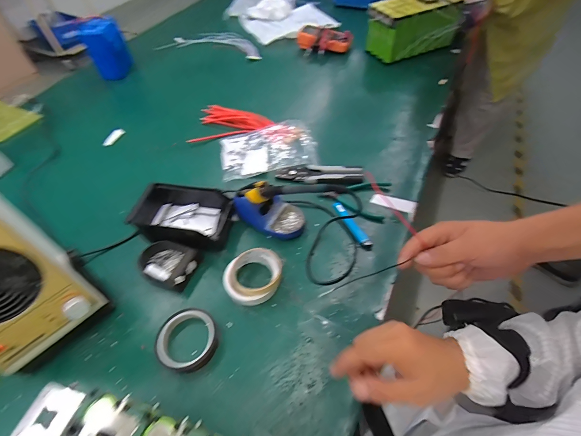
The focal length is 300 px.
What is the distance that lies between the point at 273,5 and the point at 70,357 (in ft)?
4.183

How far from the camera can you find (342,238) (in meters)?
0.579

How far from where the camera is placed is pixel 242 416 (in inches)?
16.00

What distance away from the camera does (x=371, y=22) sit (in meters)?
0.932

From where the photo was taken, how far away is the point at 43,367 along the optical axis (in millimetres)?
460

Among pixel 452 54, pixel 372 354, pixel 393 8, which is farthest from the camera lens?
pixel 452 54

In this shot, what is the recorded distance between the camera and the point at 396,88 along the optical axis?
0.909 metres

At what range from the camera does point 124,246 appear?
580 millimetres

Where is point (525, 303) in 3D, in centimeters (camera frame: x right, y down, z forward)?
(91.5, 33.3, 116.7)

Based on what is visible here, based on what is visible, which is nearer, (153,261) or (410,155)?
(153,261)

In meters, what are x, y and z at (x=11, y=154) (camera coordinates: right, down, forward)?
(-0.727, -0.166, 0.780)

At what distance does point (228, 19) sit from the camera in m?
1.188

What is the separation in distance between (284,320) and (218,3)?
4.454 feet

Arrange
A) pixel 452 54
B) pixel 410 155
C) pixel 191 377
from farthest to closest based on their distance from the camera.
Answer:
pixel 452 54 > pixel 410 155 > pixel 191 377

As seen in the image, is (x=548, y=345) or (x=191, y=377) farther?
(x=191, y=377)

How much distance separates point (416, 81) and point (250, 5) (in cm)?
73.9

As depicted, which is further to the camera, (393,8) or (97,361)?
(393,8)

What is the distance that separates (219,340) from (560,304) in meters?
1.292

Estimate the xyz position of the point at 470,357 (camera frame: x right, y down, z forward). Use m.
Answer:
(0.192, 0.150, 0.321)

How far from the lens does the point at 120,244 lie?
1.910 feet

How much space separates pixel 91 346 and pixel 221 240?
0.267 meters

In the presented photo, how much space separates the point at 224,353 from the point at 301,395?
13.1 cm

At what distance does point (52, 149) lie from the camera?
2.607 ft
